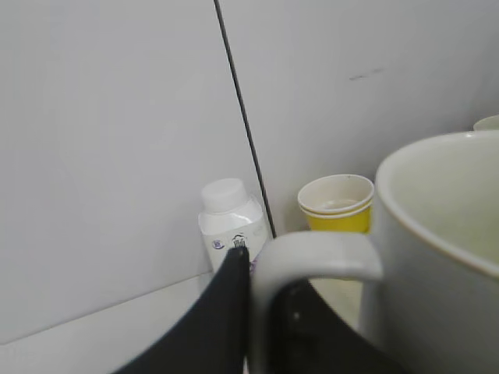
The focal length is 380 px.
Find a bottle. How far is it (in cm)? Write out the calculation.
Pixel: (231, 221)
Opposite edges: (202, 235), (264, 216)
Size in the image = √((264 - 202)² + (235 - 216)²) = 65 px
True size ≈ 5.6 cm
Distance = focal length · true size / size in the image = 380 · 5.6 / 65 = 32.7 cm
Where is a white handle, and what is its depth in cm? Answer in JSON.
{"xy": [297, 256], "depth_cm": 8.6}
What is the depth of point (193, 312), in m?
0.08
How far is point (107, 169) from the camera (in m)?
0.38
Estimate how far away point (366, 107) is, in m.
0.43
